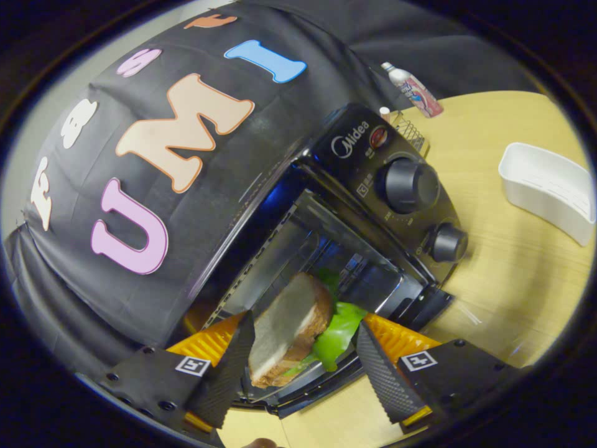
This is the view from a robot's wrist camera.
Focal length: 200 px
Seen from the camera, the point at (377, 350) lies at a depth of 73 millimeters.
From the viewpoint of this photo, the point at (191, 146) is 451 millimeters away.
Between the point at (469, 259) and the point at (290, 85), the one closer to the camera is the point at (469, 259).
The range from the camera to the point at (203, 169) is 478 millimeters.
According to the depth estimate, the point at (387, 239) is 110 millimeters from the camera.
